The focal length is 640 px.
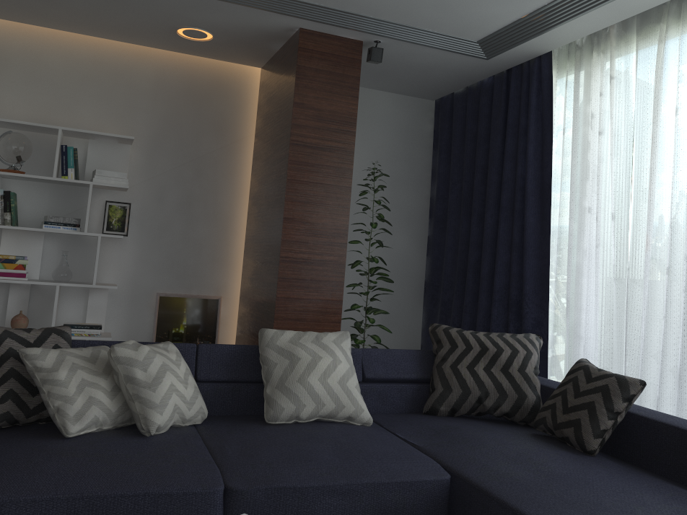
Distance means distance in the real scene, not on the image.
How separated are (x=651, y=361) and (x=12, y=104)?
4.48m

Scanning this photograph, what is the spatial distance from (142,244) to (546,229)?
2.95 metres

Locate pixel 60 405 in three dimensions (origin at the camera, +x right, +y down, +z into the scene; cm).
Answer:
(-102, 53, 236)

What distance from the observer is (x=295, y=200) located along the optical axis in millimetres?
4101

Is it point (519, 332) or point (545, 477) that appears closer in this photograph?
point (545, 477)

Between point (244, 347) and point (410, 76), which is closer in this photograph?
point (244, 347)

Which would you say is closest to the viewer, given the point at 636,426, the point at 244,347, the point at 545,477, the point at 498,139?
the point at 545,477

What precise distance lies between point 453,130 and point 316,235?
182 cm

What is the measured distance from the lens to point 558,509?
207 cm

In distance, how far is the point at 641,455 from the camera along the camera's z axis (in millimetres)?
2671

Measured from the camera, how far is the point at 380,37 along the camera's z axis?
4.17 metres

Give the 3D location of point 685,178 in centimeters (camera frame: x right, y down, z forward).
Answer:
(180, -41, 332)

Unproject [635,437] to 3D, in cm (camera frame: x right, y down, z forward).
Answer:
(120, 74, 271)

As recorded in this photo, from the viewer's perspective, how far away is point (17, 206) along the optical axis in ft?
14.9

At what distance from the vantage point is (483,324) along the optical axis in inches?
186

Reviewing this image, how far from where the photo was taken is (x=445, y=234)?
5.42 m

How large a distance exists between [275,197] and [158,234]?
46.1 inches

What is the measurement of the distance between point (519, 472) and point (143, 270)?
133 inches

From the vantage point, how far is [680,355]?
3.24 metres

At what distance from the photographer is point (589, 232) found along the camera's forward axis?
389 centimetres

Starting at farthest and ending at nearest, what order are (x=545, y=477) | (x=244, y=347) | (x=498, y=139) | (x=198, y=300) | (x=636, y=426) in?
(x=198, y=300), (x=498, y=139), (x=244, y=347), (x=636, y=426), (x=545, y=477)

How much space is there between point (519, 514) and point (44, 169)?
400 cm

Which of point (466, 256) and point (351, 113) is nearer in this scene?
point (351, 113)
